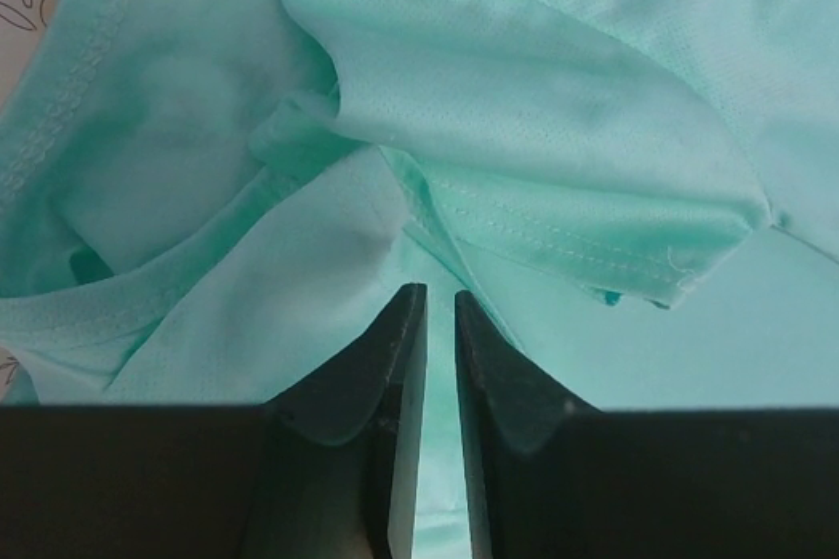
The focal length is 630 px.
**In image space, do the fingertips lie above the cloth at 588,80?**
No.

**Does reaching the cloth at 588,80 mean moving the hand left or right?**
Going by the photo, right.

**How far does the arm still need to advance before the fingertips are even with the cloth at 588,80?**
49 millimetres.

